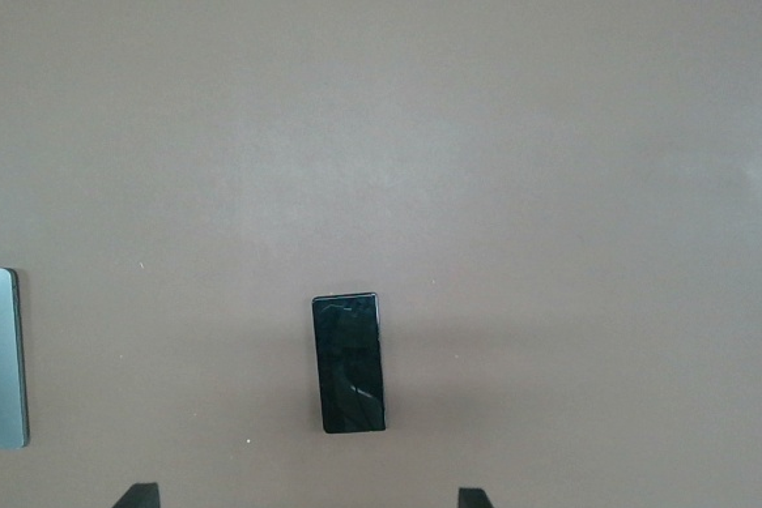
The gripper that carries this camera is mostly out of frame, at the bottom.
Q1. Please estimate how far the phone near (348, 345) lies ahead of the gripper tips along its pointing axis.
A. 21.3 cm
B. 39.9 cm
A1. B

Q2. Check whether the end effector's approach axis comes within 1 cm of the phone near (348, 345).
A. No
B. Yes
A2. A

